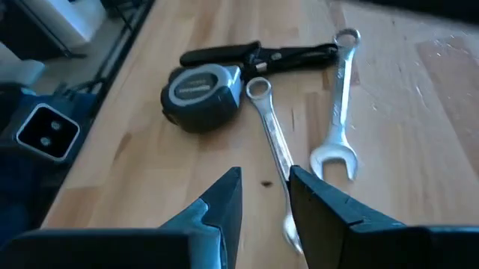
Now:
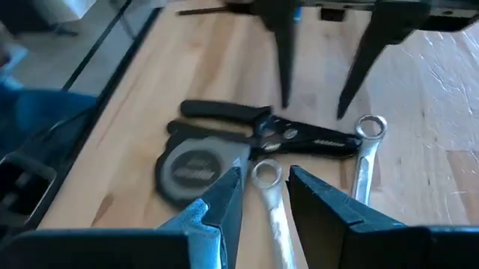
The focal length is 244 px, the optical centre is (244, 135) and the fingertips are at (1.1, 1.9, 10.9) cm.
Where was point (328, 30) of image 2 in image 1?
out of view
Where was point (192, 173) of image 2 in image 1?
[193, 89]
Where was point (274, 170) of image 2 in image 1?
[265, 84]
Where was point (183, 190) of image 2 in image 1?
[187, 101]
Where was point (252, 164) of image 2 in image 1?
[244, 83]
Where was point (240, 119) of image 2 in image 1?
[231, 56]
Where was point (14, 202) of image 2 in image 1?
[49, 145]
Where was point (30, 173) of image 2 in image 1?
[59, 122]
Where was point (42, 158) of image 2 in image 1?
[67, 114]
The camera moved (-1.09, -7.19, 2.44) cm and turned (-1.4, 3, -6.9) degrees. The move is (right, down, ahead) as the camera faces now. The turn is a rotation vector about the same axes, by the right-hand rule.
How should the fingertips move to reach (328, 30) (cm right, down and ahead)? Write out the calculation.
Same point in image 1: out of view, so can't triangulate
Depth ~ 26.9 cm
Right of the camera = (x - centre x) * depth / focal length = (328 - 244) * 26.9 / 244 = 9.3 cm
Down from the camera = (y - centre y) * depth / focal length = (30 - 135) * 26.9 / 244 = -11.6 cm
From the fingertips = (right, down, depth) - fingertips = (9.3, -11.6, 26.9) - (1.1, 1.9, 10.9) = (8.2, -13.5, 16.0) cm
Between the fingers? no
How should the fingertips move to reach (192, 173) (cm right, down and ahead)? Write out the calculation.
Same point in image 1: (193, 89)
Lens distortion: small
With the camera's turn undone = (193, 89) rotated by (1.4, -3, 6.9) degrees = (186, 76)
Disparity in y = 76 - 173 = -97 px
Pixels from centre = 76 - 135 = -59 px
Depth = (focal length * move down - pixels from centre * move ahead) / disparity = (244 * (-7.19) - (-59) * 2.44) / (-97) = (-1754.36 - (-143.96)) / (-97) = -1610.4 / (-97) = 16.6 cm
Right of the camera = (x - centre x) * depth / focal length = (192 - 244) * 16.6 / 244 = -3.5 cm
Down from the camera = (y - centre y) * depth / focal length = (173 - 135) * 16.6 / 244 = 2.6 cm
From the fingertips = (right, down, depth) - fingertips = (-3.5, 2.6, 16.6) - (1.1, 1.9, 10.9) = (-4.6, 0.7, 5.7) cm
Between the fingers? no
